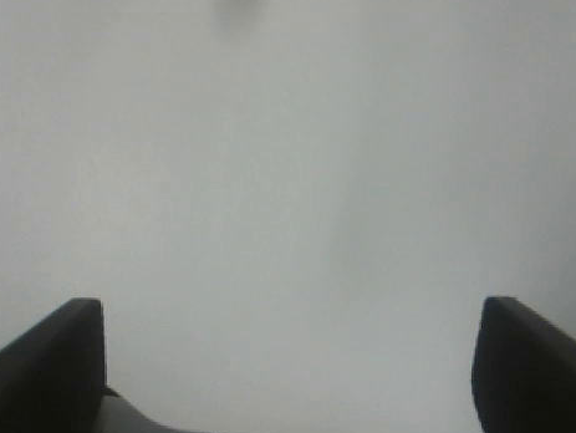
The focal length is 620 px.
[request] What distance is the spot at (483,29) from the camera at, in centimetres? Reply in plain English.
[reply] The spot at (483,29) has a depth from the camera of 36.6 cm.
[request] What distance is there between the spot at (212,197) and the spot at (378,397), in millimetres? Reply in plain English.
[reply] The estimated distance from the spot at (378,397) to the spot at (212,197) is 154 mm.
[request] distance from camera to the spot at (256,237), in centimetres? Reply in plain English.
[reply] The estimated depth of the spot at (256,237) from the camera is 36.9 cm.
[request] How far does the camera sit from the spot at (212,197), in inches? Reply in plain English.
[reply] From the viewpoint of this photo, the spot at (212,197) is 14.5 in away.
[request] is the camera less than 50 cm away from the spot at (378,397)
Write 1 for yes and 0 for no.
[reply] 1
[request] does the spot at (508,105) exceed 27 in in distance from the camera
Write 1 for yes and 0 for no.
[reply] 0
